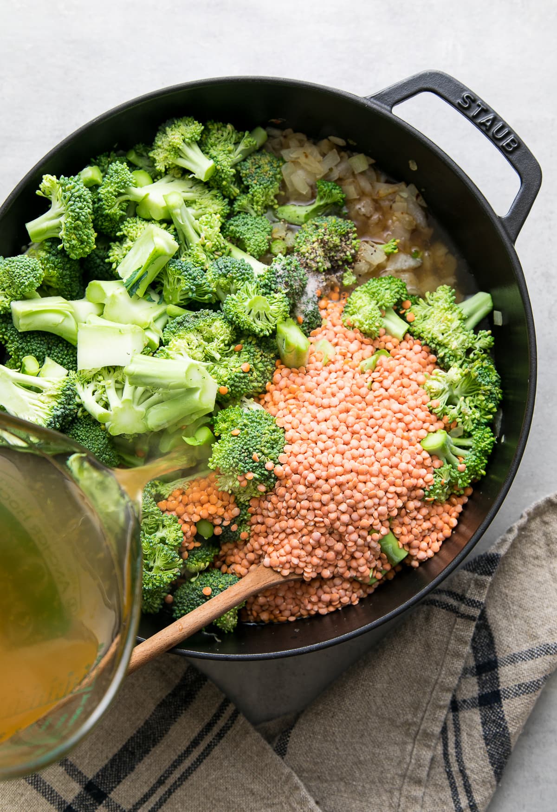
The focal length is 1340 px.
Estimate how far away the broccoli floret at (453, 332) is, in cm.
79.0
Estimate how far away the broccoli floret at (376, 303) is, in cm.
78.4
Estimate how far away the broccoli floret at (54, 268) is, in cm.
76.7
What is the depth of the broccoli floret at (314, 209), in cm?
80.0
